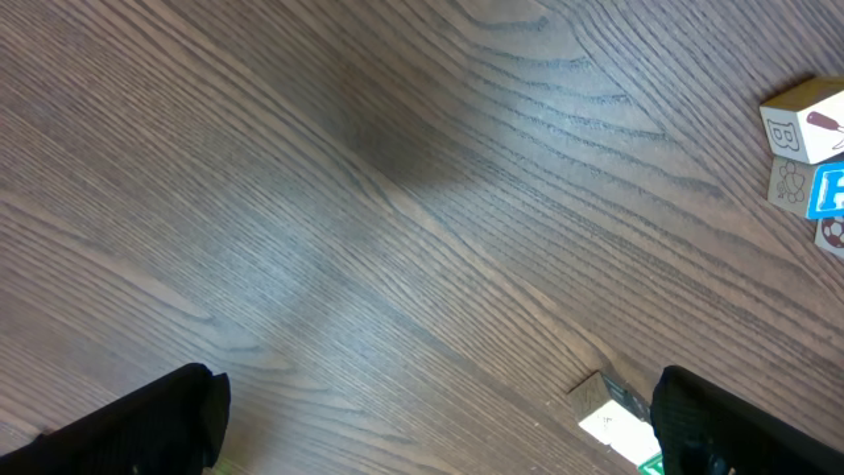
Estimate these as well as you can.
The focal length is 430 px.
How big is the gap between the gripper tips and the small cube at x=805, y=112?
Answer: Estimated at 0.236 m.
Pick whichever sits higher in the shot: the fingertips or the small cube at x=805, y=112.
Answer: The small cube at x=805, y=112 is higher in the shot.
